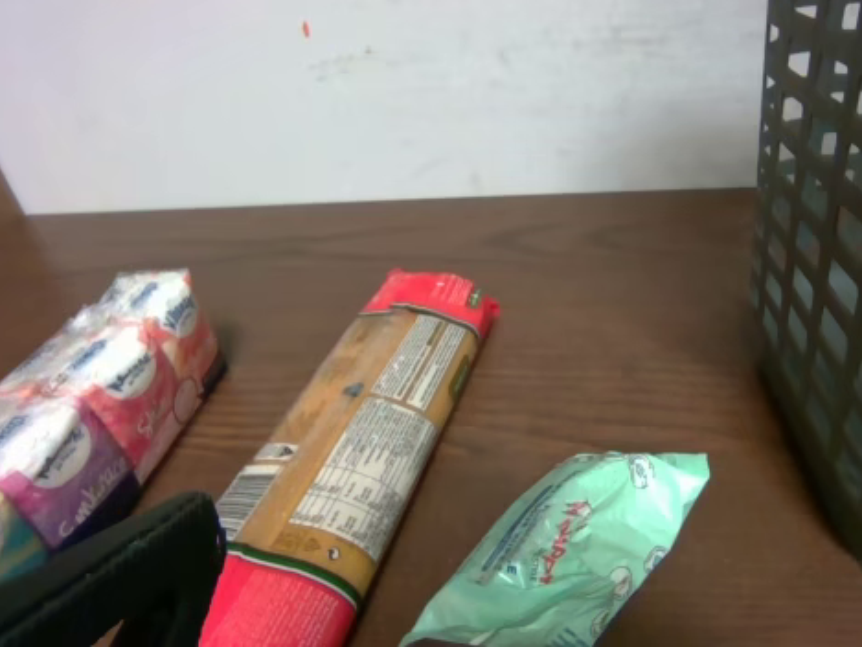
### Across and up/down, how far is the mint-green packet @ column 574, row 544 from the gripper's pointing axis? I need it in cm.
right: 2.6 centimetres, down: 10.3 centimetres

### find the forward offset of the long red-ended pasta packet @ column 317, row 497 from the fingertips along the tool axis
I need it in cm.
13.5 centimetres

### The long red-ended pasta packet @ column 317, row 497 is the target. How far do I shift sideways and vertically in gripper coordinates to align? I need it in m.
left: 0.085 metres, down: 0.119 metres

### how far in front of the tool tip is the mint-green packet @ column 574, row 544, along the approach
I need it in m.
0.093 metres

